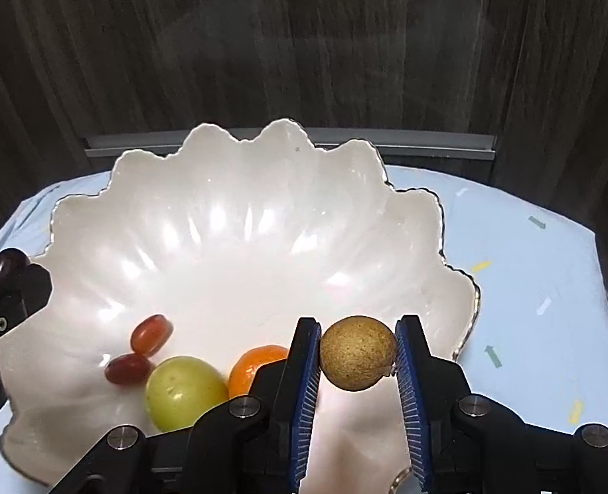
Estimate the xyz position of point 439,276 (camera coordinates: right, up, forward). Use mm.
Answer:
(71, -16, 207)

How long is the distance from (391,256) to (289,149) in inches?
4.21

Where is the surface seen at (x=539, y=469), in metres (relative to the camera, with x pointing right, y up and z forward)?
(0.044, -0.045, 0.062)

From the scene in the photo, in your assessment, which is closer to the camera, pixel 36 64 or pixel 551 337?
pixel 551 337

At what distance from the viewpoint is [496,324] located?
0.238m

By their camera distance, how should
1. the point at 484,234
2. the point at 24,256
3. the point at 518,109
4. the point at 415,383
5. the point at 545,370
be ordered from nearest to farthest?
the point at 415,383
the point at 24,256
the point at 545,370
the point at 484,234
the point at 518,109

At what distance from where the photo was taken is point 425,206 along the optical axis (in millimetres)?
223

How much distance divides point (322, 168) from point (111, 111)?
0.383 metres

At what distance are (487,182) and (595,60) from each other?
21.5cm

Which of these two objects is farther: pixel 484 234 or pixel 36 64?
pixel 36 64

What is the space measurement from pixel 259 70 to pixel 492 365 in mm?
377

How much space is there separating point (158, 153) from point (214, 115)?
0.096 meters

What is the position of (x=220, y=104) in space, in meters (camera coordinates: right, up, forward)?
(-0.105, 0.171, 0.472)

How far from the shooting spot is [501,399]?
20.6cm

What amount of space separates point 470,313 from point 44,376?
255mm

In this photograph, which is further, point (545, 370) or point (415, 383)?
point (545, 370)

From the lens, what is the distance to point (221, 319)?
0.270 meters

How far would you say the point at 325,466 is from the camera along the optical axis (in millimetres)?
194

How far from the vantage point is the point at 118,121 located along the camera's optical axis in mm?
514

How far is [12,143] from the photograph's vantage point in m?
0.577

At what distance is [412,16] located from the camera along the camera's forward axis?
34.9 cm

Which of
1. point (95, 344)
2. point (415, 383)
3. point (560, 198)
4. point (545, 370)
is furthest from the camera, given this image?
point (560, 198)

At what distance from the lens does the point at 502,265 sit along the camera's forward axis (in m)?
0.262
